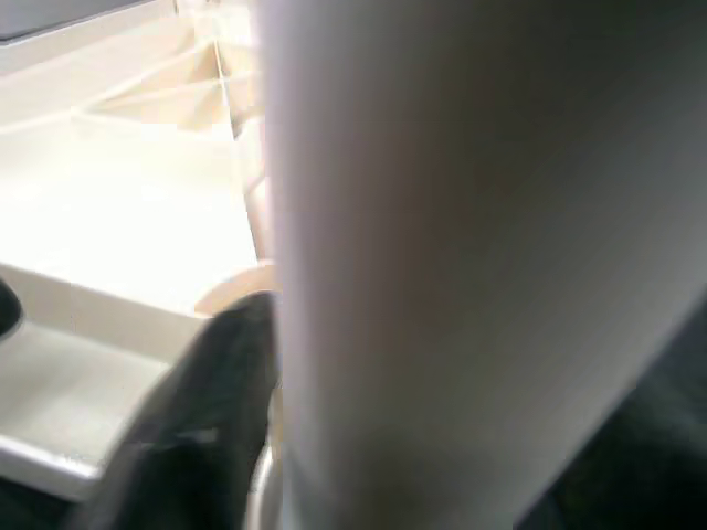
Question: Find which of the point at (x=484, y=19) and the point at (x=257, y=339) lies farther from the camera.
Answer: point at (x=257, y=339)

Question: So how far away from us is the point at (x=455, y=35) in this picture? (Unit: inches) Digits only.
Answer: 1.5

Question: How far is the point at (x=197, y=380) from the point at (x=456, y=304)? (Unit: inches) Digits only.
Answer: 1.6

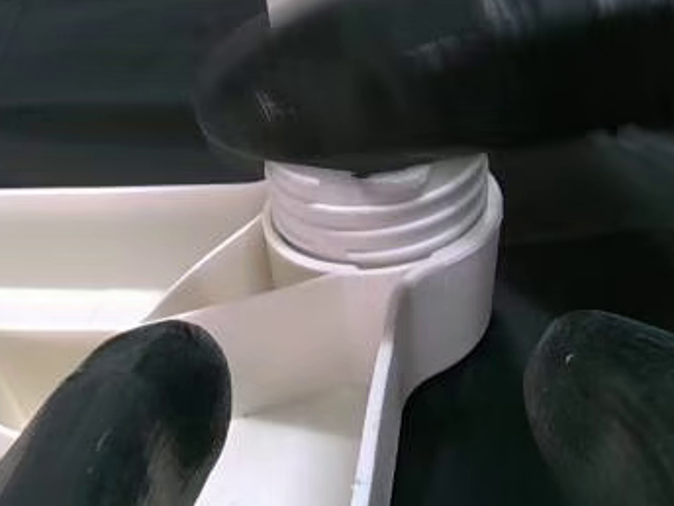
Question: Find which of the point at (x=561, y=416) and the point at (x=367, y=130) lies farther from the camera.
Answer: point at (x=367, y=130)

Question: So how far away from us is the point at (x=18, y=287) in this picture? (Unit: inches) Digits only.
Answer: 8.2

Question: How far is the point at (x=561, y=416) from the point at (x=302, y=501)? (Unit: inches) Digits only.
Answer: 3.1

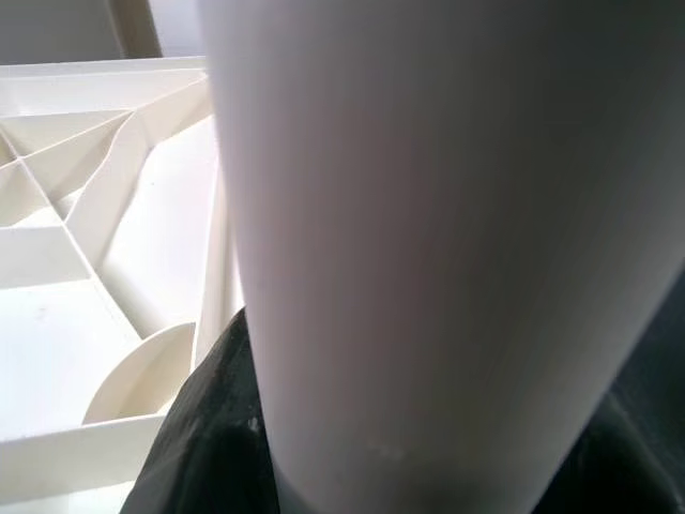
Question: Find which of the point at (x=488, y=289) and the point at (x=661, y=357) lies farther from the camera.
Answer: point at (x=661, y=357)

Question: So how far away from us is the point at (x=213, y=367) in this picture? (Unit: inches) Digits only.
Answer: 2.6

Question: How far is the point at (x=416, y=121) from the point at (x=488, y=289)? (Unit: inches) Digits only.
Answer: 0.8

